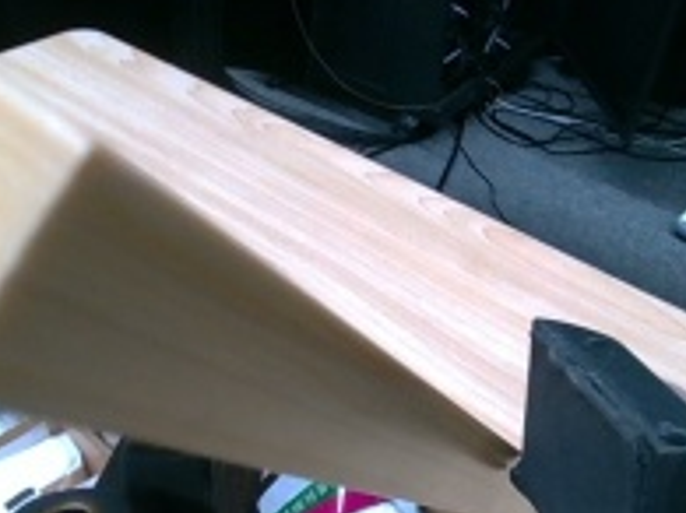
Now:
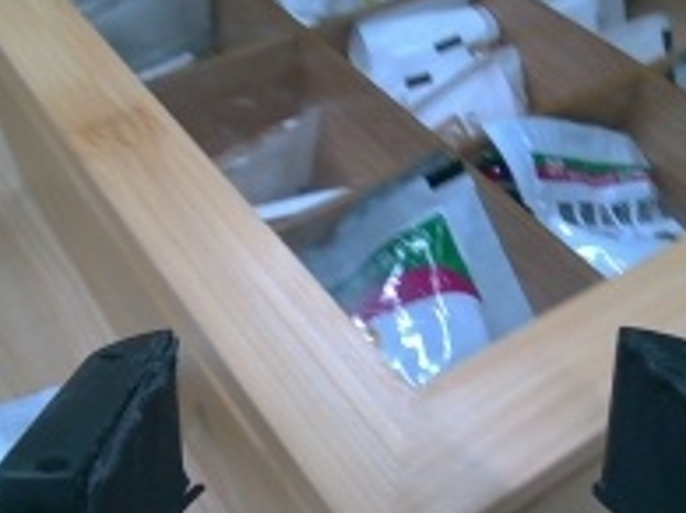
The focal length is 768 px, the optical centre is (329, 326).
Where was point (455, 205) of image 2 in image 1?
out of view
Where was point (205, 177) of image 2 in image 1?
out of view
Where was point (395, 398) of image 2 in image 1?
out of view
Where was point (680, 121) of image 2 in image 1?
out of view
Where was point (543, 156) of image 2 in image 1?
out of view
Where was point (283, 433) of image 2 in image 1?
out of view
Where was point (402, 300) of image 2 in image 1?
out of view
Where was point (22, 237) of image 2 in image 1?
out of view
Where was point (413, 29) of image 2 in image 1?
out of view
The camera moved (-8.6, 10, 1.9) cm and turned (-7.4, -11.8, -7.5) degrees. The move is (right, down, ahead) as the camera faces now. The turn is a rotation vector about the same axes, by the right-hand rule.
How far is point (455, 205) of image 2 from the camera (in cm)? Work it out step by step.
Same point in image 1: out of view, so can't triangulate
Depth by eye ~ 18.3 cm
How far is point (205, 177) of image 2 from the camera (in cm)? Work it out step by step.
Same point in image 1: out of view, so can't triangulate
Depth by eye ~ 16.5 cm
